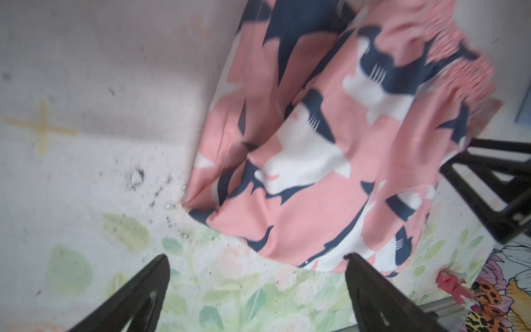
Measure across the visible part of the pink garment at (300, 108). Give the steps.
Actual size ≈ 21.0 cm
Edge pixels: (219, 82), (448, 158)
Apparent size = √((448 - 219)² + (158 - 82)²) = 241 px
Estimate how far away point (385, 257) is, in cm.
19.3
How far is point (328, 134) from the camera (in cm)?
13.4
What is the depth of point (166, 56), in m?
0.129
